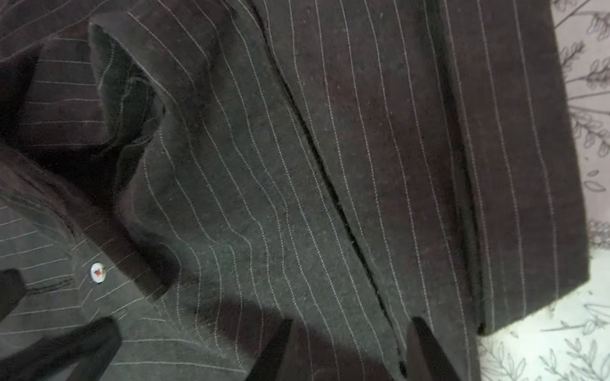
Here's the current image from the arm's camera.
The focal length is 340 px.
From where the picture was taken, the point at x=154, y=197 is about 168 mm away.
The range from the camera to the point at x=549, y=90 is 107 mm.
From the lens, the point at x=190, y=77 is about 141 mm away.
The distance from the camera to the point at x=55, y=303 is 275 mm.
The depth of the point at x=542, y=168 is 111 mm.
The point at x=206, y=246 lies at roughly 185 mm from the camera.
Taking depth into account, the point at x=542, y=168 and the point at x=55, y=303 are 312 mm apart.
